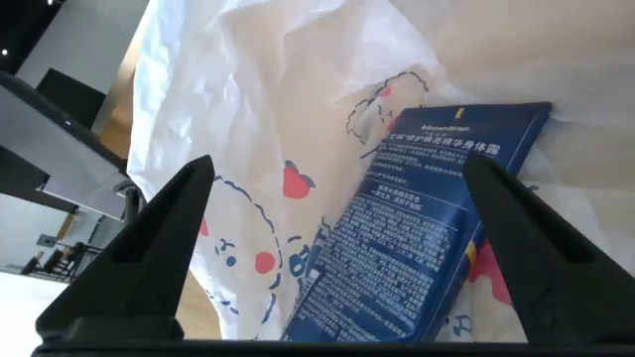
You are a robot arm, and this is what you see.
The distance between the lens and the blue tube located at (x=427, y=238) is 15.1 cm.
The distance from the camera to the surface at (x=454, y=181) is 15.5 cm.
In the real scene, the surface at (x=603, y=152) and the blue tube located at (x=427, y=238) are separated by 7.5 cm, point to point.
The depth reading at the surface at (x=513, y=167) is 14.2 cm.
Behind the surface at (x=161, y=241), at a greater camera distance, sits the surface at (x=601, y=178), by 4.0 cm.
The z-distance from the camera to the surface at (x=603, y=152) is 12.3 cm.
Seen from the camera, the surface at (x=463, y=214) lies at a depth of 14.5 cm.
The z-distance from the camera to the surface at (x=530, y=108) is 14.6 cm.
